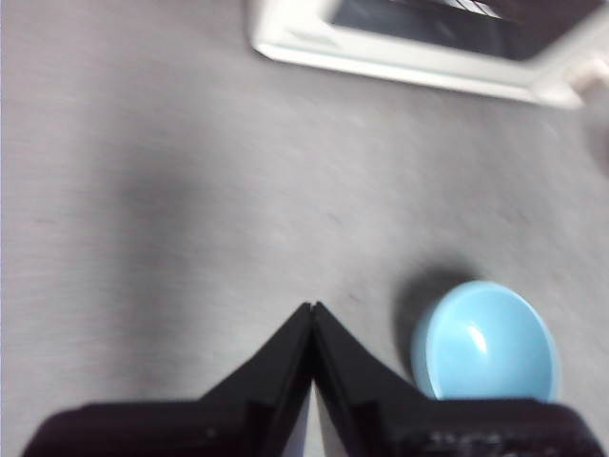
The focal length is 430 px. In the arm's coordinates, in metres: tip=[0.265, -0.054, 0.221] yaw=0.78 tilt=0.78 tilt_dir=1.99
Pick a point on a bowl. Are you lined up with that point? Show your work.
Bowl: at (485, 346)
Spot straight below the gripper: (216, 369)
Error right in the image ≈ 0.236 m
Error up in the image ≈ 0.022 m
Image right, in the arm's axes = (cos(yaw), sin(yaw)) = (cos(0.78), sin(0.78)) = (0.711, 0.703)
Image up, in the arm's axes = (-sin(yaw), cos(yaw)) = (-0.703, 0.711)
Move = error right * image right + error up * image up = 0.236 * (0.711, 0.703) + 0.022 * (-0.703, 0.711) = (0.152, 0.182) m
New position = tip + move = (0.265, -0.054) + (0.152, 0.182) = (0.417, 0.128) m
Distance to move = sqrt(0.152^2 + 0.182^2) = 0.237 m
Lined up (within 0.02 m)? 0.237 >= 0.02, so no
